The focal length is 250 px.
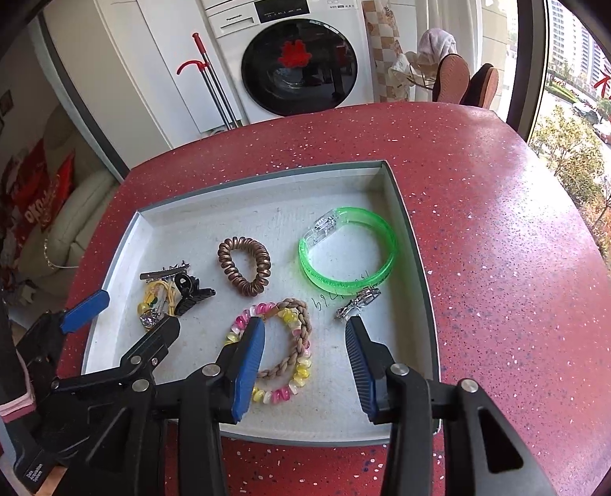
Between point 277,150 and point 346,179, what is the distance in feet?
0.444

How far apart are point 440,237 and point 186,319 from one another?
0.228 metres

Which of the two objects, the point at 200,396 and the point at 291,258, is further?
the point at 291,258

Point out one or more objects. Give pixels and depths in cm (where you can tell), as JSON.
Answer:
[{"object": "small silver clip", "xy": [358, 303], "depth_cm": 15.4}, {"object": "grey tray", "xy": [410, 246], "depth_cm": 15.4}, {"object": "heart clip", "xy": [157, 301], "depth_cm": 20.0}, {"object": "pink-yellow braided bracelet", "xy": [287, 349]}, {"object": "green bangle", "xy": [348, 249]}, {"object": "red speckled table", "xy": [509, 230], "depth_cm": 17.3}]

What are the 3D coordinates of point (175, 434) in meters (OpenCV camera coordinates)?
(-0.104, 0.146, 0.131)

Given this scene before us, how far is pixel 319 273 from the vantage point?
0.185 meters

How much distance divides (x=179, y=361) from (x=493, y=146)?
0.440 metres

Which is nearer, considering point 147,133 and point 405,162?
point 405,162

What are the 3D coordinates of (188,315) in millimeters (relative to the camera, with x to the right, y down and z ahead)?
(-101, 57, 187)

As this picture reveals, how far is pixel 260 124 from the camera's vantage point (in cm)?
37.5

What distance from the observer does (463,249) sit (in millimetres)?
176

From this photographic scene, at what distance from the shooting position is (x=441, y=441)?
0.329ft

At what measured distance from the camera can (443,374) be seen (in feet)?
0.417

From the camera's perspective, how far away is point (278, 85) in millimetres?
903

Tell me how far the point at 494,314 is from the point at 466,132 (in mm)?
269

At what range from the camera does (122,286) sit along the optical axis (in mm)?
215

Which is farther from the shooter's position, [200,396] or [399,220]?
[399,220]

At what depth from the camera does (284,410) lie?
0.436 feet
